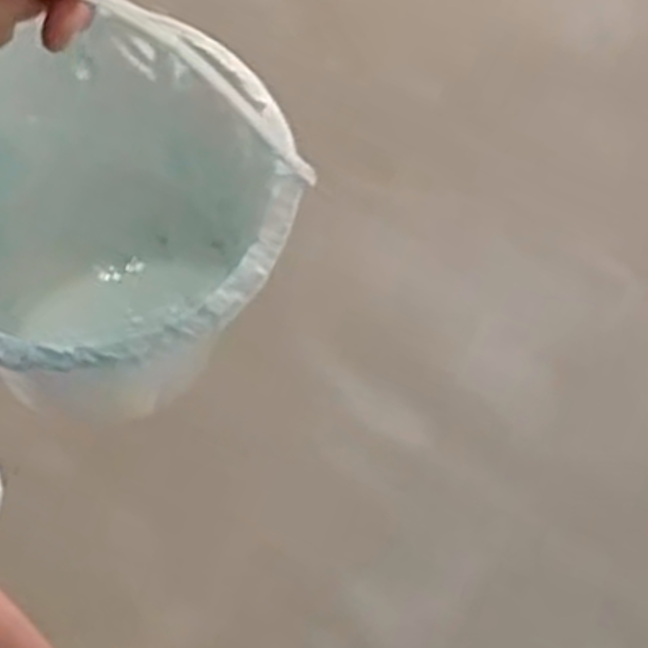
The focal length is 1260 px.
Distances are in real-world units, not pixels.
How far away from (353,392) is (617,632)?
403 millimetres

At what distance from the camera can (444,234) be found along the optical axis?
5.489 feet

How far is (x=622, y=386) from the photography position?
153.9 centimetres

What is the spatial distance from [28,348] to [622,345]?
1.196m

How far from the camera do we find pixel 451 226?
1.681 metres

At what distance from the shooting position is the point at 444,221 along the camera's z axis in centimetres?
168.4

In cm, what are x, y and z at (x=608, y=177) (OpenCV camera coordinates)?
(38.9, -20.1, 171.9)

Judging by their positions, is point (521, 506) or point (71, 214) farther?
point (521, 506)

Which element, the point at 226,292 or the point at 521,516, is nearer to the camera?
the point at 226,292

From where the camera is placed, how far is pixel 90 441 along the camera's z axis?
1.493 meters

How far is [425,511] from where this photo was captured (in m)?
1.458

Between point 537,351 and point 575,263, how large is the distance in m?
0.153

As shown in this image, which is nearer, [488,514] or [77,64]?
[77,64]

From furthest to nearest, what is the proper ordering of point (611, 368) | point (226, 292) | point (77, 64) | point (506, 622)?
1. point (611, 368)
2. point (506, 622)
3. point (77, 64)
4. point (226, 292)

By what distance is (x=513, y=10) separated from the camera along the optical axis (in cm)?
184.4

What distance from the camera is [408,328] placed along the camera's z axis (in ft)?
5.198

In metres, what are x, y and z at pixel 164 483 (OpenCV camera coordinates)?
(-0.185, 0.185, 1.484)

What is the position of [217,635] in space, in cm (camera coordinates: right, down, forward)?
(-11.7, 34.2, 141.8)

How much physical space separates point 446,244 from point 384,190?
0.384 ft

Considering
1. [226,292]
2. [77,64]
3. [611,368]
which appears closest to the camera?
[226,292]

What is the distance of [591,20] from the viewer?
183.2 centimetres

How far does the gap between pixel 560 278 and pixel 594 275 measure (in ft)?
0.152

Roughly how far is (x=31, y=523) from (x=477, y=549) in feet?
1.654
